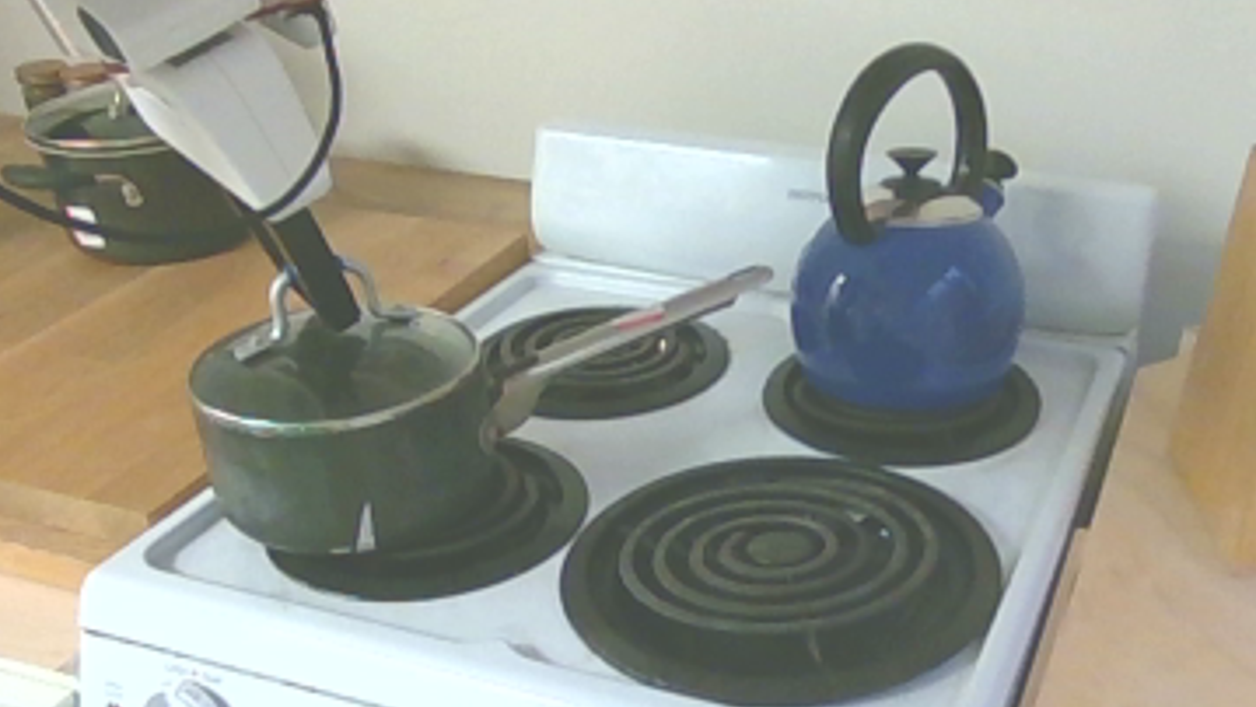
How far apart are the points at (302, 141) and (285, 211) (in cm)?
8.3
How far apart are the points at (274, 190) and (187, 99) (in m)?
0.051
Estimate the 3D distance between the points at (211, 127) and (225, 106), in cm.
1.1
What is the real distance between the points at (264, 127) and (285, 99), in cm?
1.6
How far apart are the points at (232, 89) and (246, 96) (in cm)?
0.6
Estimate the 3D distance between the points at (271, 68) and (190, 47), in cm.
3.4
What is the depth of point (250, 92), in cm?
58.8
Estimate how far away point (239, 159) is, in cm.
59.5
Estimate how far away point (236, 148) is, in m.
0.592
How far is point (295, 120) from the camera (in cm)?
60.2
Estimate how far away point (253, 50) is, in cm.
58.7
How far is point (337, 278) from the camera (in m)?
0.721
